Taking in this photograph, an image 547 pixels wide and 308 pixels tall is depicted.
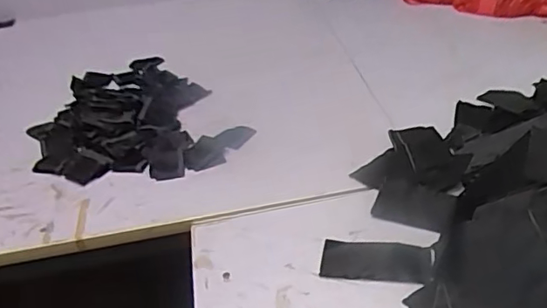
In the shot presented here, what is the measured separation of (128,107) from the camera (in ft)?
2.938

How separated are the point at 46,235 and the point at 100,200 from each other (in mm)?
80

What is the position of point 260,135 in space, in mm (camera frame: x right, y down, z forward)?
(-19, -27, 840)

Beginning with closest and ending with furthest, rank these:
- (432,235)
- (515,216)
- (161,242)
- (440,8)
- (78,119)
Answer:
(515,216) < (432,235) < (161,242) < (78,119) < (440,8)

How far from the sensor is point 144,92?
3.150ft

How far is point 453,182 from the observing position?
64.7 centimetres

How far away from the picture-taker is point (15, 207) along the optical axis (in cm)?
75.4

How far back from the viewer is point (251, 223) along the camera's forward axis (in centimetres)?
64.9

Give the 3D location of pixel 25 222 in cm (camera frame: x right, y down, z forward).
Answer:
(-31.4, 8.8, 72.0)

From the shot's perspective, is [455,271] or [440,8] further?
[440,8]

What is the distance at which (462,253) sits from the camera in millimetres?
537

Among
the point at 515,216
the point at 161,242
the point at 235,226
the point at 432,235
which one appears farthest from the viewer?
the point at 161,242

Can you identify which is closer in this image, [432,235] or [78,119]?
[432,235]

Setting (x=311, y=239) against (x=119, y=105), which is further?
(x=119, y=105)

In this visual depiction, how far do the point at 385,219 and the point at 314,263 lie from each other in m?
0.103

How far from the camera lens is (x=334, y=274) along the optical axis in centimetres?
56.0

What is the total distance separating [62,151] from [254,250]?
0.403 m

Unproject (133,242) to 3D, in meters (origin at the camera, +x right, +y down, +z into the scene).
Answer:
(-0.174, 0.112, 0.697)

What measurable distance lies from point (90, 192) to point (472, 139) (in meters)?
0.515

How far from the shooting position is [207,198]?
696mm

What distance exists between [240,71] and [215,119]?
636 mm

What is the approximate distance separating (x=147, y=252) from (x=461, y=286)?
0.410 metres

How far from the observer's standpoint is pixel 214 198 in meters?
0.695
